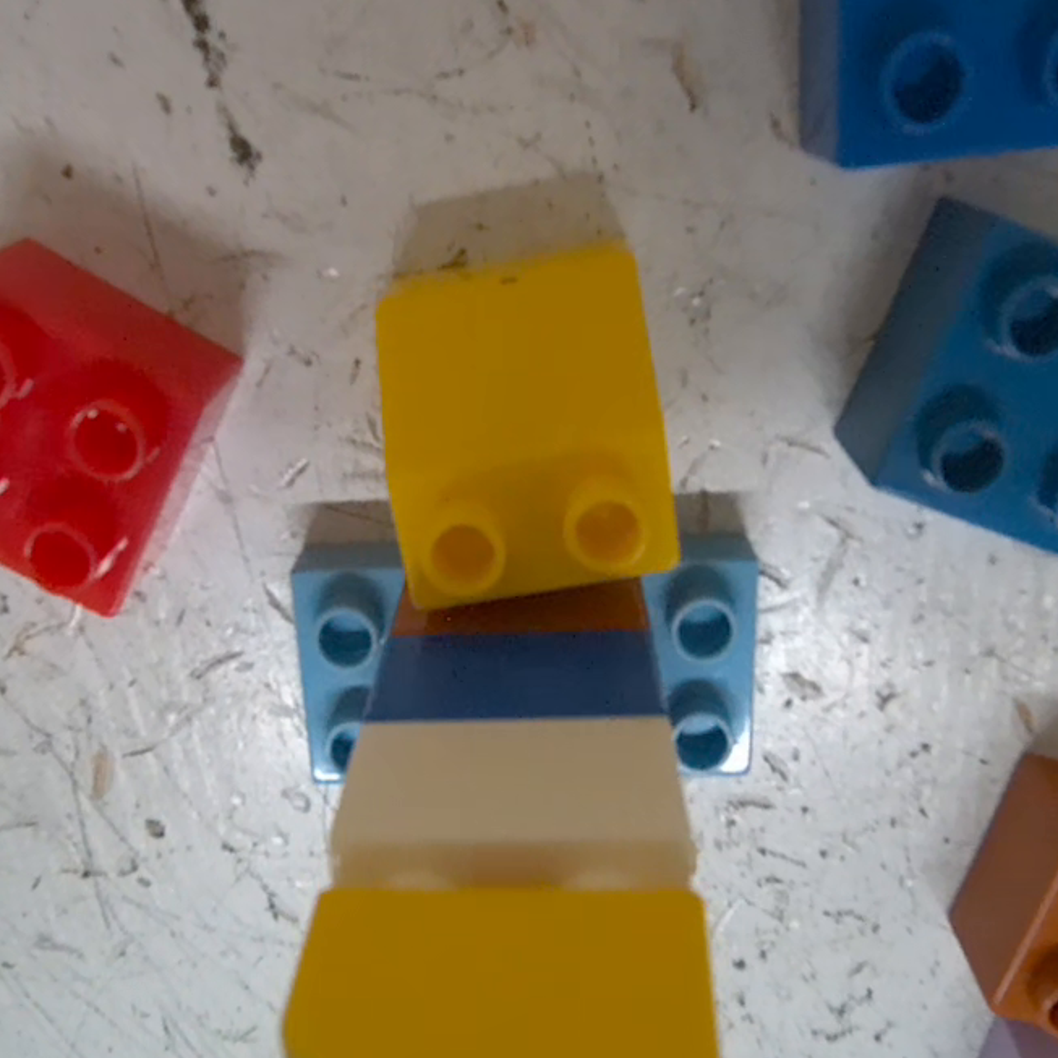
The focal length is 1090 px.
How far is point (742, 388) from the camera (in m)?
0.150
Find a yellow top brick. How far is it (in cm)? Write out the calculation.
Pixel: (525, 438)
Edge pixels: (384, 447), (658, 403)
Size in the image = sqrt((658 - 384)^2 + (447 - 403)^2) = 278 px
Real size ≈ 3.1 cm
Depth = focal length * real size / size in the image = 1090 * 3.1 / 278 = 12.2 cm
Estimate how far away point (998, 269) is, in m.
0.126
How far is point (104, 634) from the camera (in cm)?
16.3
